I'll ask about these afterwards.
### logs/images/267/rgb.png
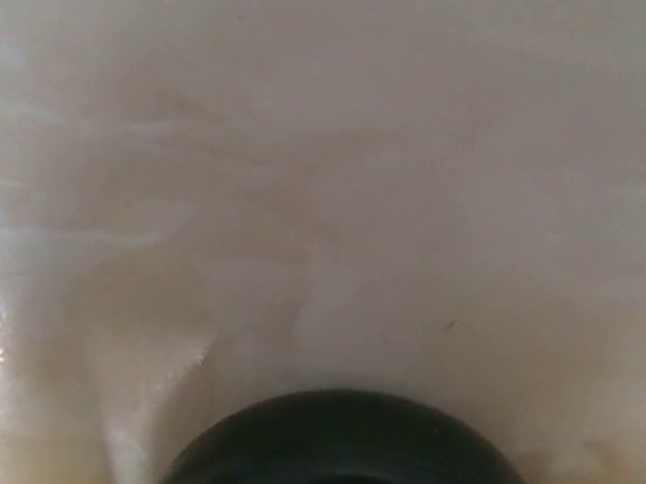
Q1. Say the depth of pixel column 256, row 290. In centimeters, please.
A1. 8.4 cm

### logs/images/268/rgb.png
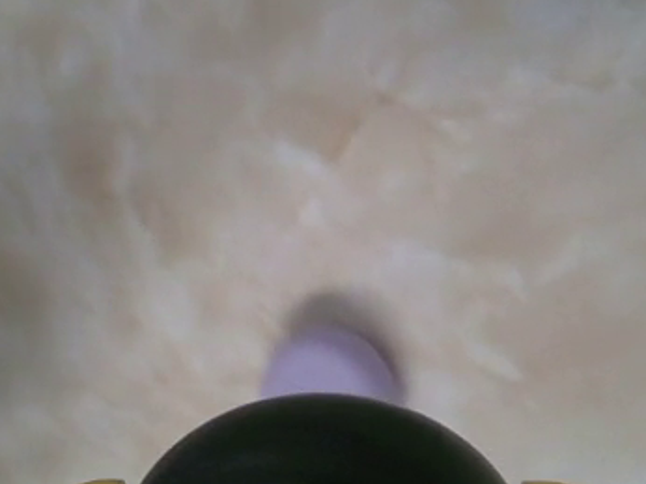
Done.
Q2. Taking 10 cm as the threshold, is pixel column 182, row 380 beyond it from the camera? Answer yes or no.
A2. Yes

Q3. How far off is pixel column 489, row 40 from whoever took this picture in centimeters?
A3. 21.7 cm

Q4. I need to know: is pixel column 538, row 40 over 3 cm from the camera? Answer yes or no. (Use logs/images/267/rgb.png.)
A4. Yes

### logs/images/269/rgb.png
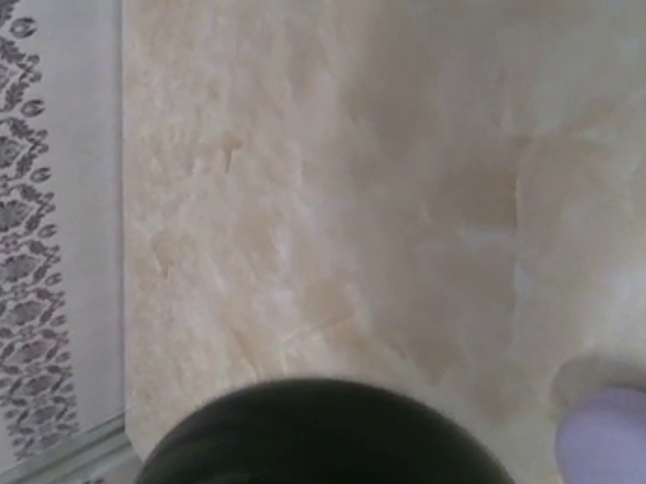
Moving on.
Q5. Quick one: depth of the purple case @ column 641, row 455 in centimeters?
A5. 19.5 cm

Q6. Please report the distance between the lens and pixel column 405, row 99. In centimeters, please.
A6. 24.9 cm

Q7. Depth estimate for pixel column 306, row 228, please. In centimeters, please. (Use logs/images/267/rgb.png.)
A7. 8.1 cm

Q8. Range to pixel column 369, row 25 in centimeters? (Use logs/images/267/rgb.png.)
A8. 7.3 cm

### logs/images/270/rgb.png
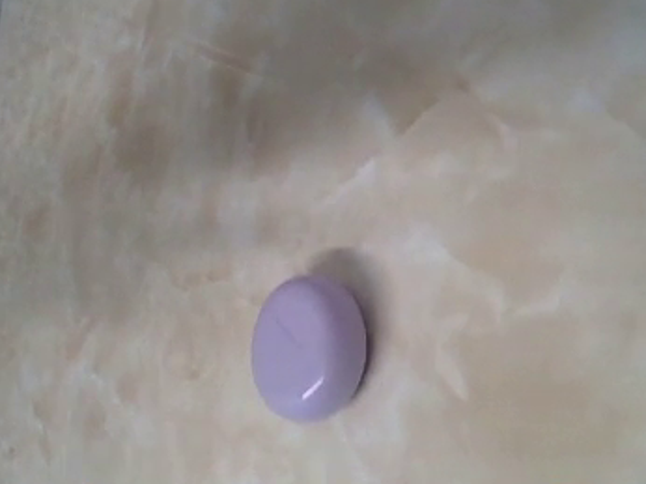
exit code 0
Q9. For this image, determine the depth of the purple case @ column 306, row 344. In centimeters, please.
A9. 23.6 cm

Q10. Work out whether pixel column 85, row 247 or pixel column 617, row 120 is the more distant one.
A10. Pixel column 85, row 247

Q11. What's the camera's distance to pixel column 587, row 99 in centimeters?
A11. 19.4 cm

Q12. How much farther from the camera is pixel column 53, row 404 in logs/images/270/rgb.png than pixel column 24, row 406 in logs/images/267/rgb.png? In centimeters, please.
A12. 36.5 cm

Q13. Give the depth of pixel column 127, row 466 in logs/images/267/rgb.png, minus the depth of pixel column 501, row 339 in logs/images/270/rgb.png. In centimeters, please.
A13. -11.0 cm

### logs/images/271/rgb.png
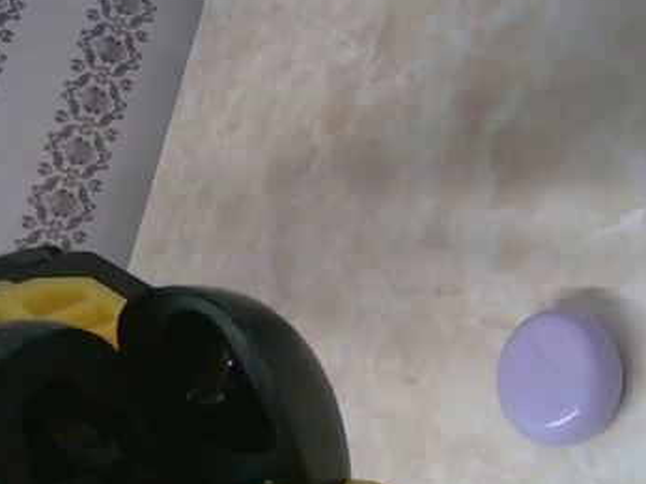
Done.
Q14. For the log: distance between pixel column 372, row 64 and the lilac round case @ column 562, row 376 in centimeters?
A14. 26.8 cm

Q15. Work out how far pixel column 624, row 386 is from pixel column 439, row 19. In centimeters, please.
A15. 24.1 cm

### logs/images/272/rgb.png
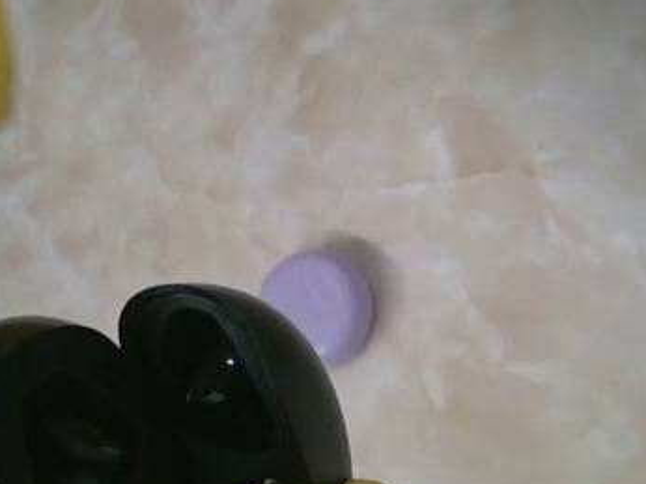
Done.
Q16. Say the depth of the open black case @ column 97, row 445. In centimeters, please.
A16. 8.2 cm

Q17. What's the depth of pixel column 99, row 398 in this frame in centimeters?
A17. 8.2 cm

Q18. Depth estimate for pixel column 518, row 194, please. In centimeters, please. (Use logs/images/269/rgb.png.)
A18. 22.4 cm

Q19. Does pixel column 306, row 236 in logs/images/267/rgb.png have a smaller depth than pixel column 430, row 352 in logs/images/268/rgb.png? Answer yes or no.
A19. Yes

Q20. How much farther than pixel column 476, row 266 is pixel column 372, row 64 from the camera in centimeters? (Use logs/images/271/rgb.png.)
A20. 12.9 cm

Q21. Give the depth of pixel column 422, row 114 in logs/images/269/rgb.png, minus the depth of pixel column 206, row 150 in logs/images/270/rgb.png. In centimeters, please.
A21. -10.9 cm

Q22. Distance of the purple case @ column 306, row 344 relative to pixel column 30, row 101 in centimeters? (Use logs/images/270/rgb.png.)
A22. 46.7 cm

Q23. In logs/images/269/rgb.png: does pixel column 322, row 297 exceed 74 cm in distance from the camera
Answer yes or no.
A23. No

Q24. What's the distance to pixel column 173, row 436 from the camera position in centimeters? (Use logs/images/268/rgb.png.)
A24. 30.3 cm

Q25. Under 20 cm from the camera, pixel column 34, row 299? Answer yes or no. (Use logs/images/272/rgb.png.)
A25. No

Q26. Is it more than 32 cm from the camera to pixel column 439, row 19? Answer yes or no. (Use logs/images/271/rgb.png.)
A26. Yes

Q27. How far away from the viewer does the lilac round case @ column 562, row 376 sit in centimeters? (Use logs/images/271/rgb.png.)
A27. 25.3 cm

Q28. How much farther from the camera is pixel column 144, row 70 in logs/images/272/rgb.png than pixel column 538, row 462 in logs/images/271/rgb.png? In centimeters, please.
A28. 13.0 cm

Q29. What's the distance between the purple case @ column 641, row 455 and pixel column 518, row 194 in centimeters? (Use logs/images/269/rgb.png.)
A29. 8.1 cm

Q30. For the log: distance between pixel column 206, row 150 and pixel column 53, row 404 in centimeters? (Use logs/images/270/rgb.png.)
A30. 20.9 cm

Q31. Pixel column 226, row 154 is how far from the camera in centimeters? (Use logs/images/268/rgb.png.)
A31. 27.7 cm

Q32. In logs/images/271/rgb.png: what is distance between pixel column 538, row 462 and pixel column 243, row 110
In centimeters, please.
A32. 42.3 cm

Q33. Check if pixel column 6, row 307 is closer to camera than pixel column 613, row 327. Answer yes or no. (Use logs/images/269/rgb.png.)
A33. No

